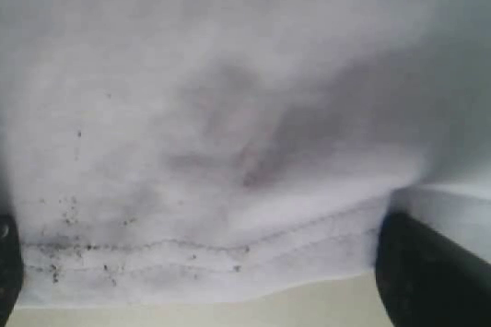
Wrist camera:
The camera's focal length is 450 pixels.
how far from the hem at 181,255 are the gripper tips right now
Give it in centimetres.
0.7 centimetres
